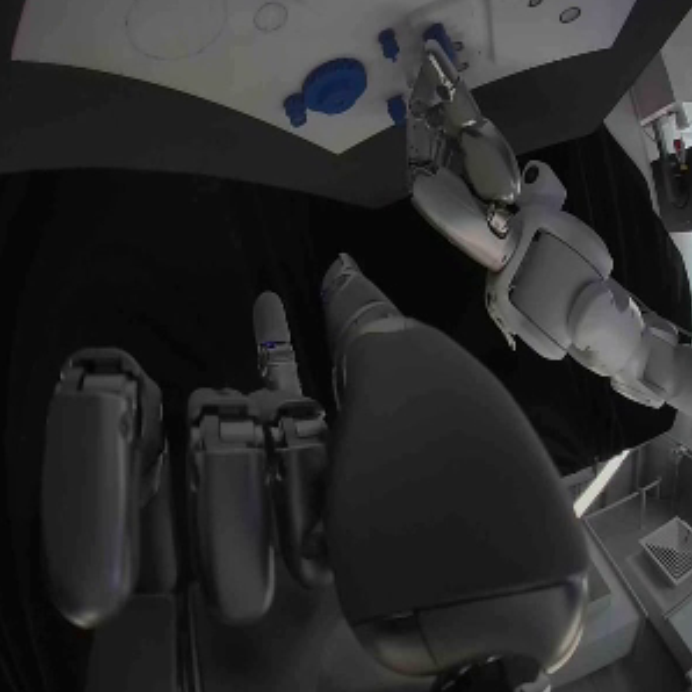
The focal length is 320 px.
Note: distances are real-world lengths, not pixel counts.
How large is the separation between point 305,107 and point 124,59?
17.0 centimetres

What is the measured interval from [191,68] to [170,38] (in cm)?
3.5

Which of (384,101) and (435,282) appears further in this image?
(435,282)

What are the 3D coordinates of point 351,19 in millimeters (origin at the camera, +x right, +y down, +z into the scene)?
(4, -198, 188)

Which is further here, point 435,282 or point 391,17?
point 435,282

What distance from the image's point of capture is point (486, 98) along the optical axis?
0.359 meters

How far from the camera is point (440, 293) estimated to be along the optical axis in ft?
3.550

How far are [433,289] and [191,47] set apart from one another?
39.63 inches

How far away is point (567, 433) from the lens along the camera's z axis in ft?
3.768

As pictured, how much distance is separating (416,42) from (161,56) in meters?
0.208

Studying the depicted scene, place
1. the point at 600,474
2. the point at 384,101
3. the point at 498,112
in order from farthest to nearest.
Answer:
the point at 600,474, the point at 498,112, the point at 384,101

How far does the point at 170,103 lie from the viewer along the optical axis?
8.19 inches

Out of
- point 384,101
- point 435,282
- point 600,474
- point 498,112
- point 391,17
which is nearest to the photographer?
point 391,17

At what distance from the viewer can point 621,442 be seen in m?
1.127

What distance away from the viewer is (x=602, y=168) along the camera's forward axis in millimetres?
1052

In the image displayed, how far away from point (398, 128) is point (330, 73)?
207mm

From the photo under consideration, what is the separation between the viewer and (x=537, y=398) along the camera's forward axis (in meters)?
1.129

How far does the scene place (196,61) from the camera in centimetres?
17.6

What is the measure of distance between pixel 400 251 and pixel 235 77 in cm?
90.2

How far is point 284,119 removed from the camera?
302mm

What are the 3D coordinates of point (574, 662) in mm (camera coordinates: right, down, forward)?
(1546, 1692, 1322)

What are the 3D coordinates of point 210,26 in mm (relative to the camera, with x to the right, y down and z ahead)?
(-88, -168, 153)

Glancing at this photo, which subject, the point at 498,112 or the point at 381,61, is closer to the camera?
the point at 381,61
